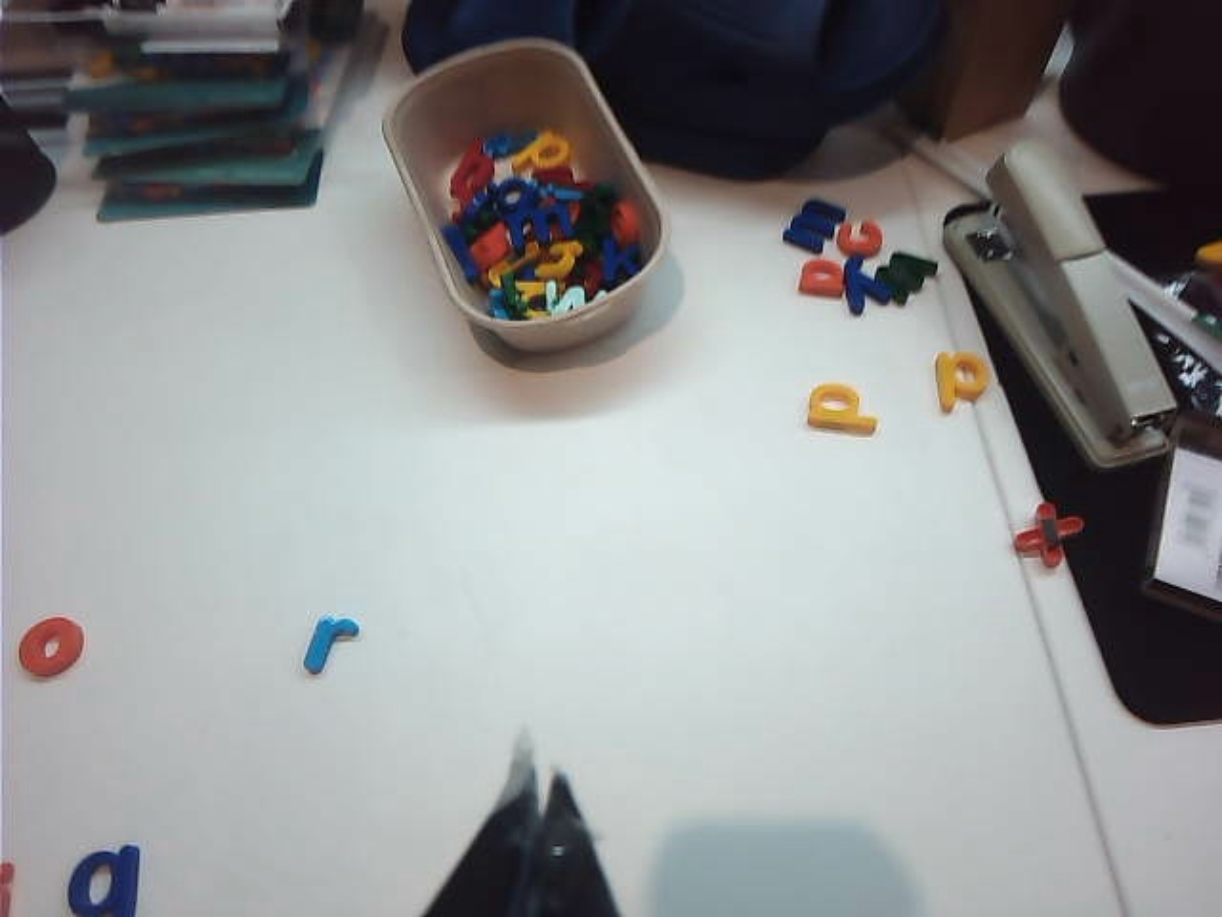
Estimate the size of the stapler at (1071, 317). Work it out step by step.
Actual size: about 15.4 cm
Endpoints: (988, 180), (1156, 456)
Size in pixels = sqrt((1156 - 988)^2 + (456 - 180)^2) = 323 px
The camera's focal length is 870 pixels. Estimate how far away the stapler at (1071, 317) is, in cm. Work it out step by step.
Depth = focal length * actual size / size in pixels = 870 * 15.4 / 323 = 41.5 cm
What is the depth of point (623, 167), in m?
0.448
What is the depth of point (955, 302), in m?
0.456
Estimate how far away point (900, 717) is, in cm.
34.6
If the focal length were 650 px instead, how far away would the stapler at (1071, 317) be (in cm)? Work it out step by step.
Depth = focal length * actual size / size in pixels = 650 * 15.4 / 323 = 31.0 cm
